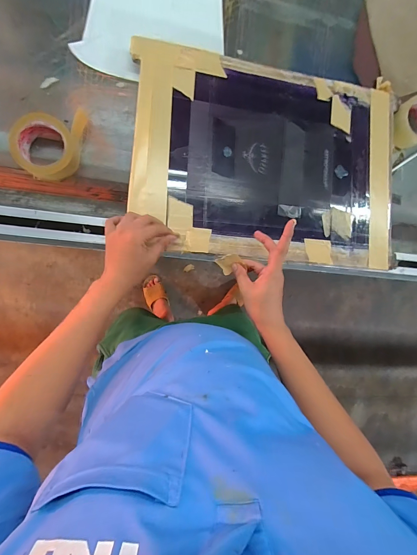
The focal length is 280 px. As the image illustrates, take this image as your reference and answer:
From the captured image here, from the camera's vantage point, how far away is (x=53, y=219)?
531 mm

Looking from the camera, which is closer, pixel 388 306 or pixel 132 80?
pixel 132 80

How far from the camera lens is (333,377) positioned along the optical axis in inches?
59.18

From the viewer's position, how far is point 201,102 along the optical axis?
53.8 centimetres

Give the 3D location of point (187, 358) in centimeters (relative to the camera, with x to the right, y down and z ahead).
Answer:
(-2.5, 9.6, 33.5)

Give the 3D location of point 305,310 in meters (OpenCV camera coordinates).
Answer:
(0.553, 0.186, 1.598)

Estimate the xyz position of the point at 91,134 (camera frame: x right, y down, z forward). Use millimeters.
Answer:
(-230, -279, 550)

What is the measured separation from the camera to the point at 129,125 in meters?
0.559

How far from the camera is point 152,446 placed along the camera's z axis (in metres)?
0.221

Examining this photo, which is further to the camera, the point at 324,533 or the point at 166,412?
the point at 166,412

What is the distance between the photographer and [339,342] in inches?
60.19

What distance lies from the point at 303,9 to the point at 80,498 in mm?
879

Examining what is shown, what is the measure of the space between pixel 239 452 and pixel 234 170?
0.476 m

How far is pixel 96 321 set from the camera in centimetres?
40.2

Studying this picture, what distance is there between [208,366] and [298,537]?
0.171 meters

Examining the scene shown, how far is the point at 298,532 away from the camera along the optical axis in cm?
17.6

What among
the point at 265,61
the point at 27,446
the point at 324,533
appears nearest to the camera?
the point at 324,533

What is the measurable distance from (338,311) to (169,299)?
92.7 cm

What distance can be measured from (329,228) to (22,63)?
2.161ft

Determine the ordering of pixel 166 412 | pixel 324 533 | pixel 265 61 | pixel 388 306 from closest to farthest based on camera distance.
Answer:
pixel 324 533 < pixel 166 412 < pixel 265 61 < pixel 388 306

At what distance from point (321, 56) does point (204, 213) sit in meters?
0.446

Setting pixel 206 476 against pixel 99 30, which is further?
pixel 99 30

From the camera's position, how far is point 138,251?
436 mm
